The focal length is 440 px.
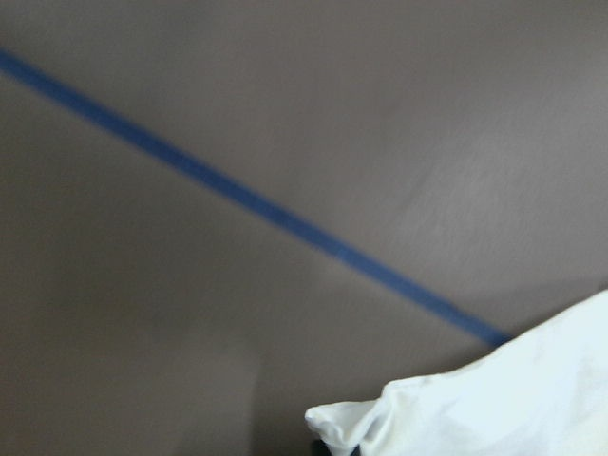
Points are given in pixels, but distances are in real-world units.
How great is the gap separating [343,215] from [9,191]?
0.16m

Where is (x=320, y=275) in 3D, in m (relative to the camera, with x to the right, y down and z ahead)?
(0.008, 0.022, 0.223)

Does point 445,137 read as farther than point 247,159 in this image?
Yes

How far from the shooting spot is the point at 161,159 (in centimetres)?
21.7

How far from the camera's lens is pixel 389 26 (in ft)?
0.81

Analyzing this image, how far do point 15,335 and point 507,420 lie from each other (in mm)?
240

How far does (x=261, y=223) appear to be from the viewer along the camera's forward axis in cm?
22.1

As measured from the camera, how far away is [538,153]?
0.26 metres

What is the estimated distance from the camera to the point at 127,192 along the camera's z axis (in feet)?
0.70

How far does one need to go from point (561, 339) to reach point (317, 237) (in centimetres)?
14.6

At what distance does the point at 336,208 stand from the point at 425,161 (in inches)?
2.25

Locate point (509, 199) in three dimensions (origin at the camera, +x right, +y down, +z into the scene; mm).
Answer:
(116, -18, 250)

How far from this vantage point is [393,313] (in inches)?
8.96

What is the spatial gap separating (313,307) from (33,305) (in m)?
0.13

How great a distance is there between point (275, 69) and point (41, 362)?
0.18m

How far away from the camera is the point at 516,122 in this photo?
0.844ft

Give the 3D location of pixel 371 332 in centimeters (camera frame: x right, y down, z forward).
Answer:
(3.4, 5.2, 22.4)

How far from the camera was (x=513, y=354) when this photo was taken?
234 millimetres

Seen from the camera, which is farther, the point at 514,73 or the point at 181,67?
the point at 514,73

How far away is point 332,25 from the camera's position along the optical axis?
23.9cm

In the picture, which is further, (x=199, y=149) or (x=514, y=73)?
(x=514, y=73)
